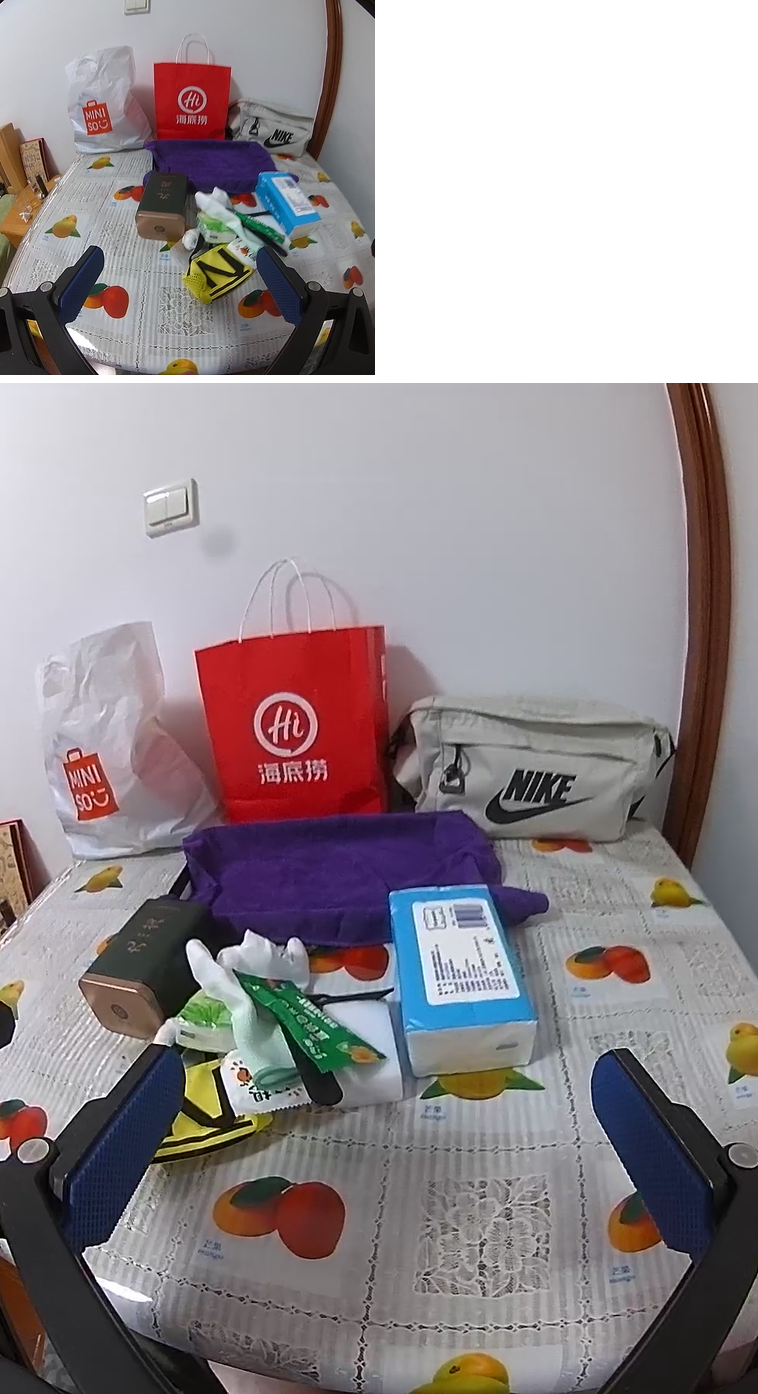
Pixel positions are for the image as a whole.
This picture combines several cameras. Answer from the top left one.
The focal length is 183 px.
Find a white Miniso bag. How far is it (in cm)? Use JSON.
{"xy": [103, 107], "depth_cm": 41.9}
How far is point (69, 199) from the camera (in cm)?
38.4
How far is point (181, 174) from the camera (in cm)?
36.3
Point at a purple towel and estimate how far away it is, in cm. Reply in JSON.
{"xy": [210, 164], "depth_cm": 50.4}
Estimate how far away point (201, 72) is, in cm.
44.0
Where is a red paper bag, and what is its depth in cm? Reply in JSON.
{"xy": [191, 98], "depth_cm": 49.2}
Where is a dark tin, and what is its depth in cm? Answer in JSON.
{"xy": [161, 205], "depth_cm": 29.7}
